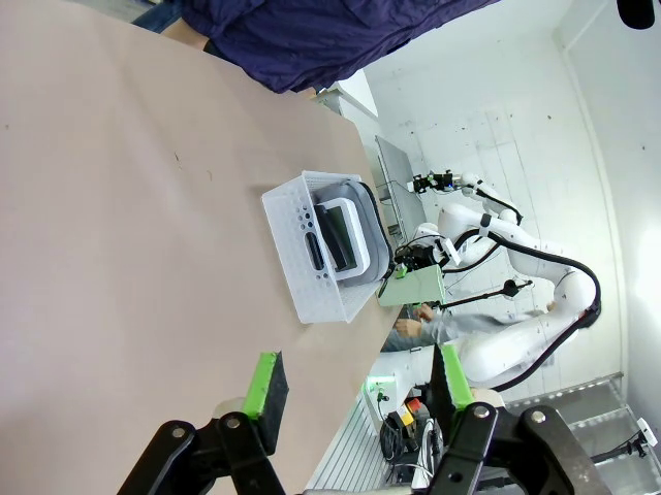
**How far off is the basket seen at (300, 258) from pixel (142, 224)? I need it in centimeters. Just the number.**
23.8

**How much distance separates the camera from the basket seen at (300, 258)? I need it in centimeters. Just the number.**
50.5

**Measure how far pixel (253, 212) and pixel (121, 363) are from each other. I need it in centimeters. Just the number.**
27.6

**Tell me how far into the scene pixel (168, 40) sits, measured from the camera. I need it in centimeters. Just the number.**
38.0

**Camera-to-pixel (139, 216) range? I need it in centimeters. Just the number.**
30.6

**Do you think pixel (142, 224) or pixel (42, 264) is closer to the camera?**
pixel (42, 264)

